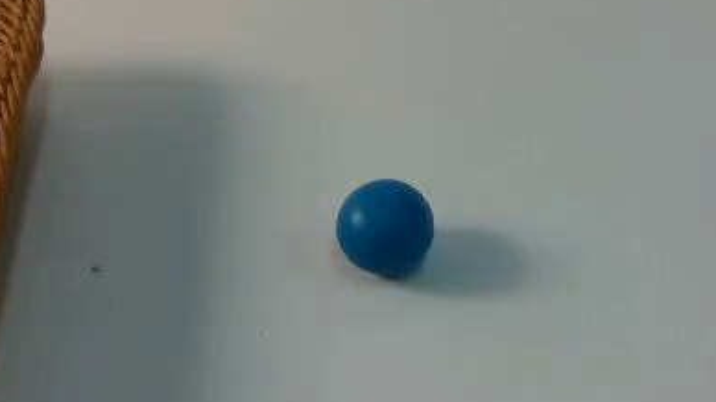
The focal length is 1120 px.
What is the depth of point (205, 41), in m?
0.632
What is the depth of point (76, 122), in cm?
58.4
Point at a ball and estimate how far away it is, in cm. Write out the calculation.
Pixel: (384, 227)
Opposite edges: (342, 205), (429, 249)
Size in pixels = sqrt((429 - 342)^2 + (249 - 205)^2) = 97 px
Real size ≈ 4.4 cm
Distance from the camera = focal length * real size / size in pixels = 1120 * 4.4 / 97 = 50.8 cm
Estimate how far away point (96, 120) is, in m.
0.586
